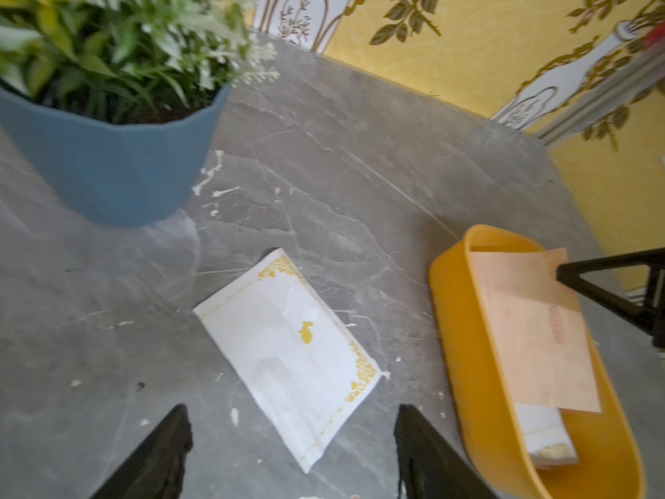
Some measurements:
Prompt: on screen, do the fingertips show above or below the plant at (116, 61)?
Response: In the camera image, the fingertips are below the plant at (116, 61).

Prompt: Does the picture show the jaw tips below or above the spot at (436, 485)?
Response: In the picture, the jaw tips are above the spot at (436, 485).

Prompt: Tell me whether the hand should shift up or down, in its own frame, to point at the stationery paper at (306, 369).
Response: Go down.

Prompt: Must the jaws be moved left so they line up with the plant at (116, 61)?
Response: yes

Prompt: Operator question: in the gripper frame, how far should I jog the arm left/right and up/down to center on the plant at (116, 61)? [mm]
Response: Go 71 mm left and 100 mm up.

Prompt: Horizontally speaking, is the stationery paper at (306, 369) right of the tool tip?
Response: yes

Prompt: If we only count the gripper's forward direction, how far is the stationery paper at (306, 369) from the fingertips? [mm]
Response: Looks like 114 mm.

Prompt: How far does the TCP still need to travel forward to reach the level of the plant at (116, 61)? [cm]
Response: 7.8 cm.

